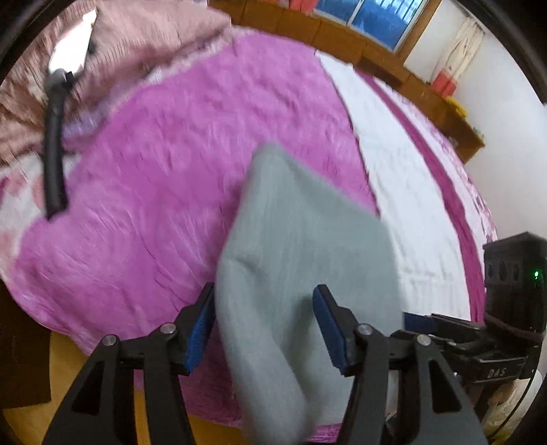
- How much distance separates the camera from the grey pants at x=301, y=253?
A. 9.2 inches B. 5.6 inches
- B
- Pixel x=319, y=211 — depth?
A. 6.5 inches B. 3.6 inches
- A
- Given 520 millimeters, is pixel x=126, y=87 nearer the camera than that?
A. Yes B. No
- A
